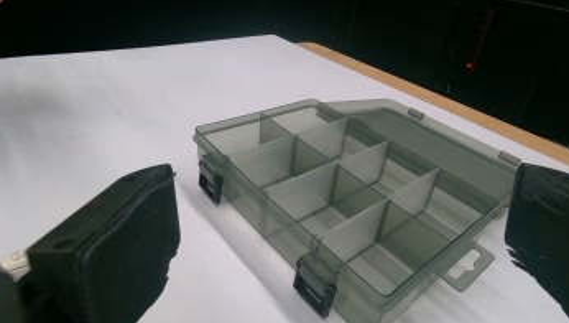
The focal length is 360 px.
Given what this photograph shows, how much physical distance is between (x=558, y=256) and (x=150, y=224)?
0.085 meters

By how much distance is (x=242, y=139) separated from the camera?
1.056 feet

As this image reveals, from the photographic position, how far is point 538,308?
0.214 metres

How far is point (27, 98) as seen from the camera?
40.0 cm

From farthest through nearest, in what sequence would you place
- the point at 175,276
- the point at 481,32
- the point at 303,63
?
the point at 481,32, the point at 303,63, the point at 175,276

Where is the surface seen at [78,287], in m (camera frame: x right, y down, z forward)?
(-0.031, 0.019, 0.057)

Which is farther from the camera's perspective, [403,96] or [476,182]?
[403,96]

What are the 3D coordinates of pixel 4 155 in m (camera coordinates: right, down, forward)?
(-0.232, -0.005, 0.311)

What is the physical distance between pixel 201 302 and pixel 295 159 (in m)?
0.138

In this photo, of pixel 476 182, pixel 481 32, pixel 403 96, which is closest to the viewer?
pixel 476 182

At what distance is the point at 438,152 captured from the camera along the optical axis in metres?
0.358

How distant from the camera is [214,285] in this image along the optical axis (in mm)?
216

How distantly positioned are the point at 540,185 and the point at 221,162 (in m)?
0.210

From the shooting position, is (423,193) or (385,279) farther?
(423,193)

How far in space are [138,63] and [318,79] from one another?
10.08 inches

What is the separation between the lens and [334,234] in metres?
0.206

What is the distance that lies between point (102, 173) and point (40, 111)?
5.56 inches

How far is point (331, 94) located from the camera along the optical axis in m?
0.481

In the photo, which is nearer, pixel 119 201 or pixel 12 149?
pixel 119 201

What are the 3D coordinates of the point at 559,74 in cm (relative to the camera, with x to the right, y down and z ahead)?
(132.8, -41.6, 161.7)

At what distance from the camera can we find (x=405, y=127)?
1.314 ft

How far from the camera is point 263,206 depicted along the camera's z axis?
0.227 m

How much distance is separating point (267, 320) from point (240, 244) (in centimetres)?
5.9
